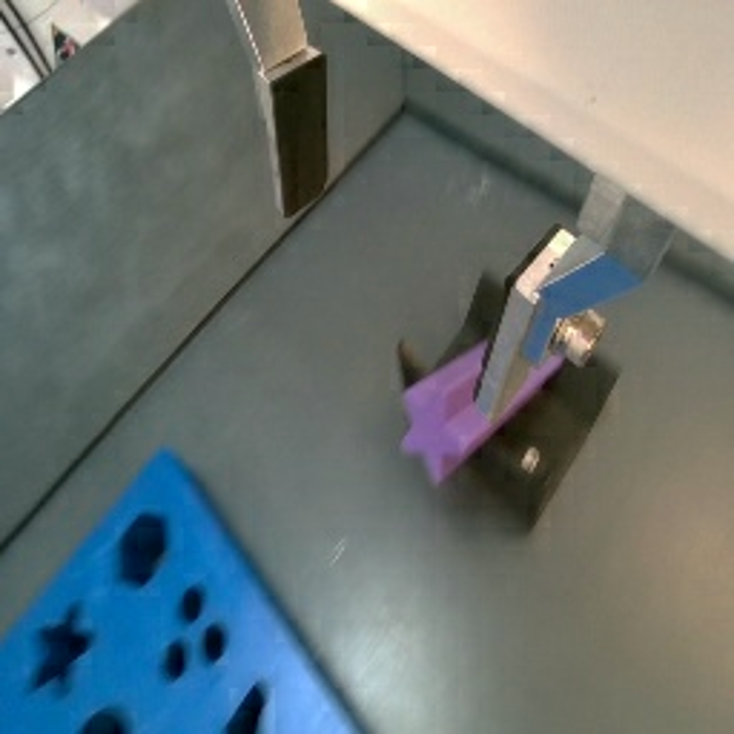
**Question:** Estimate the camera's range to the surface at (365,61). Answer in a sentence.
**Answer:** The surface at (365,61) has a depth from the camera of 504 millimetres.

**Question:** Estimate the camera's range to the surface at (159,600). Answer in a sentence.
**Answer:** The surface at (159,600) has a depth from the camera of 305 millimetres.

**Question:** Estimate the camera's range to the surface at (594,500). Answer in a sentence.
**Answer:** The surface at (594,500) has a depth from the camera of 324 millimetres.

**Question:** Estimate the camera's range to the surface at (299,615). Answer in a sentence.
**Answer:** The surface at (299,615) has a depth from the camera of 333 millimetres.

**Question:** Estimate the camera's range to the surface at (98,689). Answer in a sentence.
**Answer:** The surface at (98,689) has a depth from the camera of 290 millimetres.

**Question:** Estimate the camera's range to the surface at (689,428). Answer in a sentence.
**Answer:** The surface at (689,428) has a depth from the camera of 330 millimetres.

